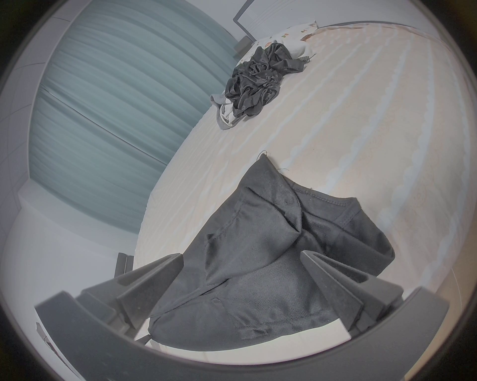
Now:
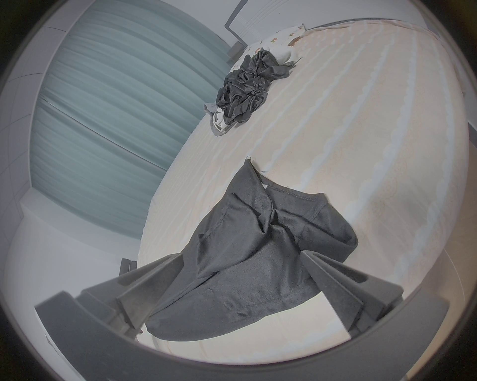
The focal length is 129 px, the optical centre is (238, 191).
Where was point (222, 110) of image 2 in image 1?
[231, 101]
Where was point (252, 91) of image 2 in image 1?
[264, 84]
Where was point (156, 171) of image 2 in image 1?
[156, 165]
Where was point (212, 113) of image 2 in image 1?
[219, 105]
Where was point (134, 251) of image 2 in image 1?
[131, 246]
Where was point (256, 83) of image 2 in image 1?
[268, 75]
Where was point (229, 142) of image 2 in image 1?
[238, 136]
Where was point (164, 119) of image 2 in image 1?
[166, 112]
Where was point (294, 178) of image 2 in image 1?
[320, 178]
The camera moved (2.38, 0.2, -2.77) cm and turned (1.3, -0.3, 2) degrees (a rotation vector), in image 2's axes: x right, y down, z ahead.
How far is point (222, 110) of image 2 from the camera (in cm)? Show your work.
Same point in image 1: (231, 101)
Lens distortion: too large to triangulate
Estimated depth ≈ 39.3 cm
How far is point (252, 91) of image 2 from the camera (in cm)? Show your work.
Same point in image 1: (264, 84)
Lens distortion: too large to triangulate
Estimated depth ≈ 35.3 cm
